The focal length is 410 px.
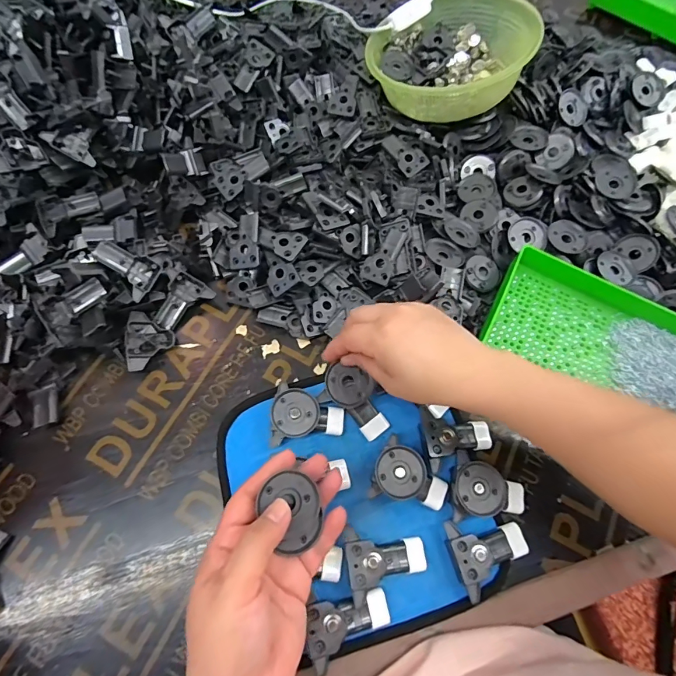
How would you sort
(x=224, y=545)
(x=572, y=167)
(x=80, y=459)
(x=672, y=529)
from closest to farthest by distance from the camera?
1. (x=224, y=545)
2. (x=672, y=529)
3. (x=80, y=459)
4. (x=572, y=167)

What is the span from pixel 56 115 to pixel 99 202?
93mm

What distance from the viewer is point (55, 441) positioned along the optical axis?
0.375 m

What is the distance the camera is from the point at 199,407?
39.6cm

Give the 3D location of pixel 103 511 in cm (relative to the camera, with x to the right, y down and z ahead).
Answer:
(-20.2, 14.9, 35.9)

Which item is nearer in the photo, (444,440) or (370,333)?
(370,333)

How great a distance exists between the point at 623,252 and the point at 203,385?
1.538ft

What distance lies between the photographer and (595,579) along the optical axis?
14.22 inches

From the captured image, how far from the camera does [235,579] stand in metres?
0.227

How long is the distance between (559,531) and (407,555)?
0.141 meters

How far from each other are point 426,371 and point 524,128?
37.1 cm

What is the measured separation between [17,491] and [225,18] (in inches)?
22.62

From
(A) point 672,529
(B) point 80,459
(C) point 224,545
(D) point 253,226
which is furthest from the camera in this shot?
(D) point 253,226

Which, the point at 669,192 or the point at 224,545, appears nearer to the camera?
the point at 224,545

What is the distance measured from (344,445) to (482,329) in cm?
18.4

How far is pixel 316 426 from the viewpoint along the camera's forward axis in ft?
1.234

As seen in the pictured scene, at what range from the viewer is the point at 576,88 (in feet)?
1.636

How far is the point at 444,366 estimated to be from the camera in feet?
0.977

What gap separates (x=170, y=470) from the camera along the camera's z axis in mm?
374

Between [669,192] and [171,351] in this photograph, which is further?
[669,192]

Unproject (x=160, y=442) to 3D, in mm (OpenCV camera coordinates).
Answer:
(-164, 96, 382)

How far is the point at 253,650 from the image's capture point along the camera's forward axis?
0.223 meters

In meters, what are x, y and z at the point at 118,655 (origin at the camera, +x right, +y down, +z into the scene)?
(-0.169, 0.244, 0.324)
